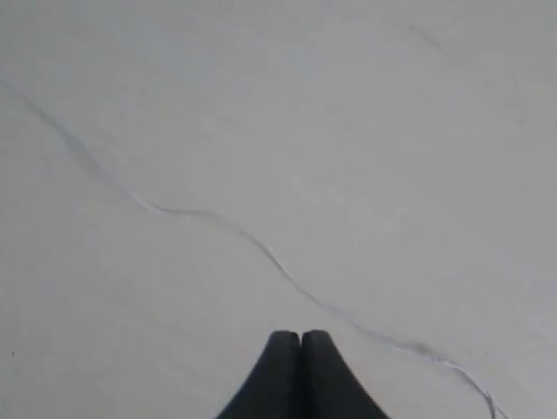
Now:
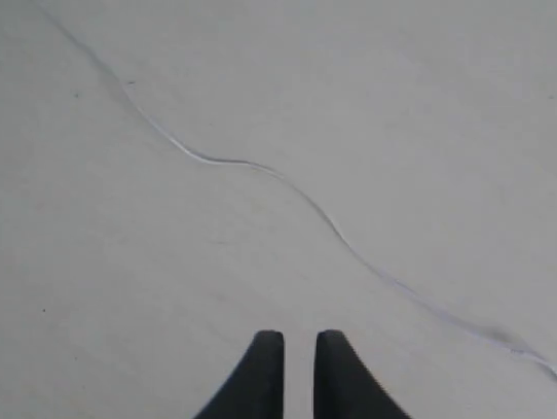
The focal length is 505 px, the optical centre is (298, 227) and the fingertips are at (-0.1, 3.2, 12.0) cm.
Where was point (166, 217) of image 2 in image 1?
[128, 264]
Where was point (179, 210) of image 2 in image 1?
[139, 257]
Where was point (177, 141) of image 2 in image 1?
[136, 196]
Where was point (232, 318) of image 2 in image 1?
[190, 350]
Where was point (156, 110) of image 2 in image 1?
[117, 170]
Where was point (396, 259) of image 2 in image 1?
[331, 287]
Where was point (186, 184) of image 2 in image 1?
[145, 234]
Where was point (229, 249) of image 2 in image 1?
[186, 289]
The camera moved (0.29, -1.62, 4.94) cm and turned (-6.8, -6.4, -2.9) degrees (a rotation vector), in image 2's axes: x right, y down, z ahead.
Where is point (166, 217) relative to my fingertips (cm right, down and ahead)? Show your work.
In image 1: (128, 264)
Lens distortion: small
With the camera's turn undone = (128, 264) rotated by (6.8, 6.4, 2.9) degrees = (189, 197)
Disparity in x = 189 - 166 = 23 px
Pixels from centre = 189 - 298 = -109 px
Depth = (focal length * move right - pixels from centre * move ahead) / disparity = (505 * 0.29 - (-109) * 4.94) / 23 = (146.45 - (-538.46)) / 23 = 684.91 / 23 = 29.8 cm
Right of the camera = (x - centre x) * depth / focal length = (166 - 298) * 29.8 / 505 = -7.8 cm
Down from the camera = (y - centre y) * depth / focal length = (217 - 227) * 29.8 / 505 = -0.6 cm
Offset = (right, down, depth) - fingertips = (-7.8, -0.6, 29.8) - (-0.1, 3.2, 12.0) = (-7.7, -3.8, 17.8) cm
Is that point where the fingertips would close? no
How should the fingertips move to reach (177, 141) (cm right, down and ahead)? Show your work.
In image 1: (136, 196)
Lens distortion: small
With the camera's turn undone = (136, 196) rotated by (6.8, 6.4, 2.9) degrees = (198, 130)
Disparity in x = 198 - 177 = 21 px
Pixels from centre = 198 - 298 = -100 px
Depth = (focal length * move right - pixels from centre * move ahead) / disparity = (505 * 0.29 - (-100) * 4.94) / 21 = (146.45 - (-494)) / 21 = 640.45 / 21 = 30.5 cm
Right of the camera = (x - centre x) * depth / focal length = (177 - 298) * 30.5 / 505 = -7.3 cm
Down from the camera = (y - centre y) * depth / focal length = (141 - 227) * 30.5 / 505 = -5.2 cm
Offset = (right, down, depth) - fingertips = (-7.3, -5.2, 30.5) - (-0.1, 3.2, 12.0) = (-7.2, -8.4, 18.5) cm
Is that point where the fingertips would close? no
